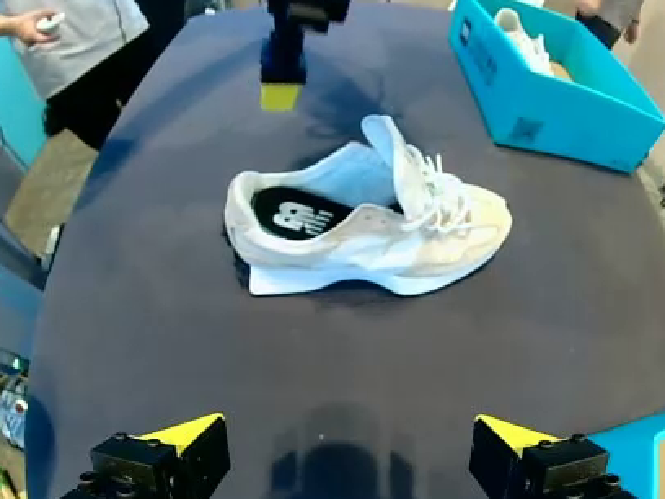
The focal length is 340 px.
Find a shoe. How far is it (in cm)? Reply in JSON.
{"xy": [369, 230], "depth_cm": 26.6}
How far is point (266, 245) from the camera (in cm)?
27.3
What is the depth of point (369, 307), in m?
0.344
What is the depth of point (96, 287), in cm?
34.4
